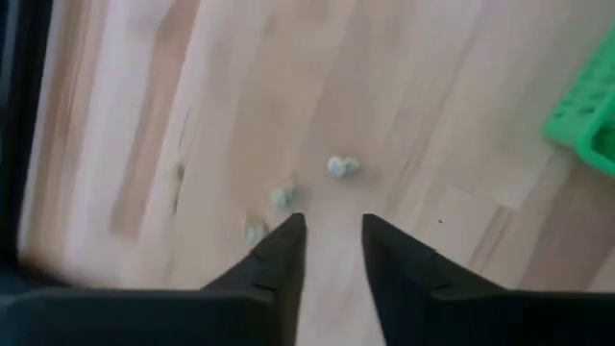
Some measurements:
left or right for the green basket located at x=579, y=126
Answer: Right
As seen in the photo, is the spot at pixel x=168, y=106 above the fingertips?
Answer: Yes
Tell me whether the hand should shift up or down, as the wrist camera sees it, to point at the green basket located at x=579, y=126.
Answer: Up
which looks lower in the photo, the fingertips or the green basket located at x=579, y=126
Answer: The fingertips
